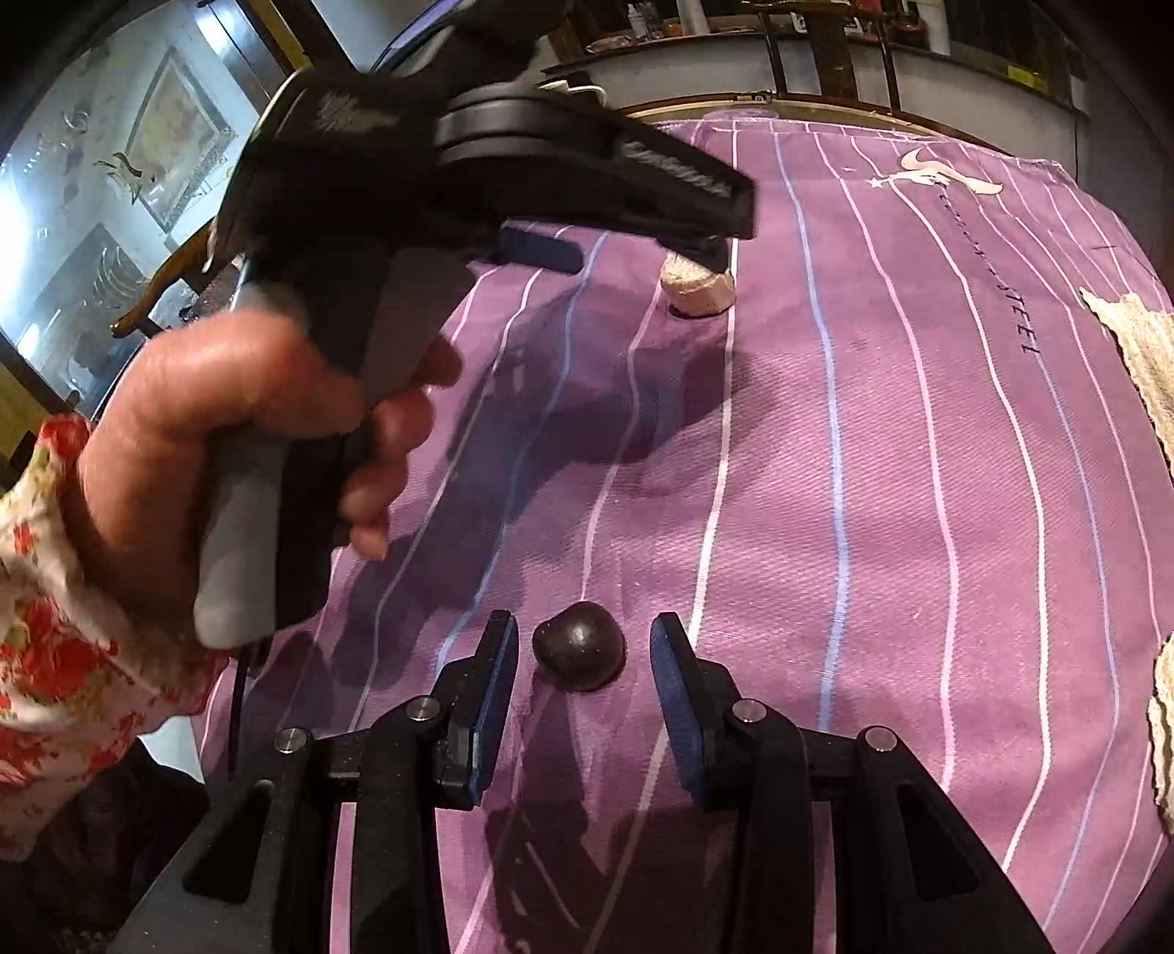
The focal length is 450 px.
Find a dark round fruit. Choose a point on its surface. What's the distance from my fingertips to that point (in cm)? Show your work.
Where the fingertips would meet: pixel (583, 630), depth ~ 12.9 cm
Dark round fruit: pixel (579, 654), depth ~ 12.8 cm
Ahead = object depth - fingertip depth = 12.8 - 12.9 = -0.1 cm
Right of the fingertips ~ -0.1 cm
Down from the fingertips ~ 0.7 cm
Distance = sqrt(ahead**2 + right**2 + down**2) = sqrt((-0.1)**2 + (-0.1)**2 + 0.7**2) = 0.7 cm
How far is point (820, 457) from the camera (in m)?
0.147
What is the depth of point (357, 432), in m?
0.100
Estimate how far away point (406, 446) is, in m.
0.110
